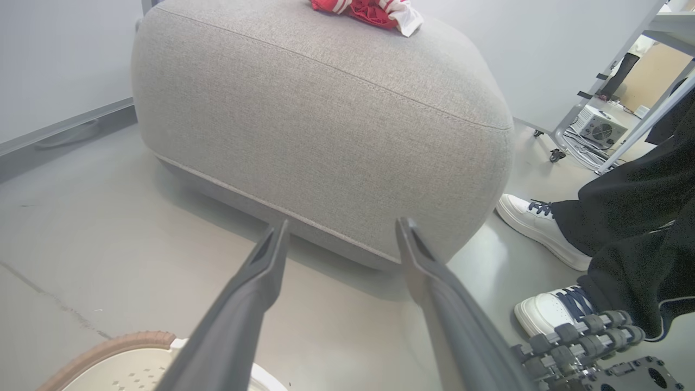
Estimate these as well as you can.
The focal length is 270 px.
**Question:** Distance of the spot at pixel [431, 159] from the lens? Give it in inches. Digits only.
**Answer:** 11.2

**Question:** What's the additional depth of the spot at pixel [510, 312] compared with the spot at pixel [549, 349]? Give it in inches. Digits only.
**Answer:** 8.5

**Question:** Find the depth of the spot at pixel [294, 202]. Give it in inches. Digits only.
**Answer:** 14.7

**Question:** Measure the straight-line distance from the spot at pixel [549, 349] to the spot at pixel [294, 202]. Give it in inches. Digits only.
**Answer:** 14.0

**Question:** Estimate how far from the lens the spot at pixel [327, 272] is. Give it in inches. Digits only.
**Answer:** 18.4

